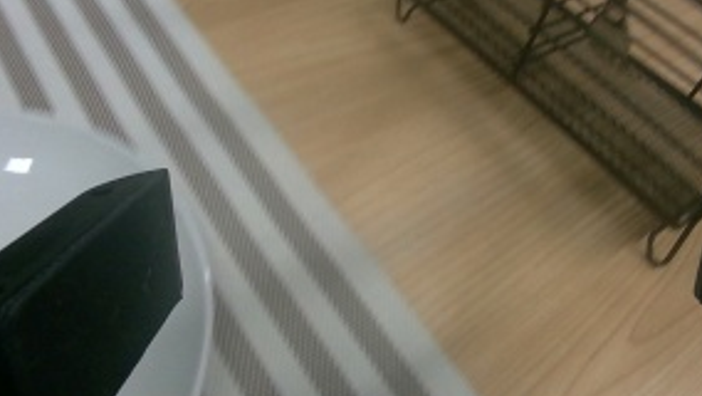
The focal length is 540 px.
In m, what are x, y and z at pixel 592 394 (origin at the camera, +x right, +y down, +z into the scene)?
(0.095, 0.077, 0.207)

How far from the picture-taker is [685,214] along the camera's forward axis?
0.247 metres

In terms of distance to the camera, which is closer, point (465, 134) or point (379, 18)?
point (465, 134)

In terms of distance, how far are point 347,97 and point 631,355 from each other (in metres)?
0.181

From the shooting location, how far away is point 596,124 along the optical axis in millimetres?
287

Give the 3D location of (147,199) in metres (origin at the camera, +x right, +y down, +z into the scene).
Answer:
(-0.029, 0.000, 0.079)

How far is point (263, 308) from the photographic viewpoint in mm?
215

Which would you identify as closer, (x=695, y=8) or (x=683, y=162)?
(x=683, y=162)

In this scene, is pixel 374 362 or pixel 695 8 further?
pixel 695 8

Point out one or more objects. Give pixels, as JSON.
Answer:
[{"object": "rack", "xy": [606, 63]}]

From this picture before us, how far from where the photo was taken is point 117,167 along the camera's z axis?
228 millimetres

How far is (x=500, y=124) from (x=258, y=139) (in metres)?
0.128

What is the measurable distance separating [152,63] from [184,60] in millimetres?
16

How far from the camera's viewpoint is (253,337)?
0.683 ft

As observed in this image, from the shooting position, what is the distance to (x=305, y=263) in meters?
0.227

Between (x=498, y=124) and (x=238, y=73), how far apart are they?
142 millimetres

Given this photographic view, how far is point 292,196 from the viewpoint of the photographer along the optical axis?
246 millimetres

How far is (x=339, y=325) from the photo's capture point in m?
0.214
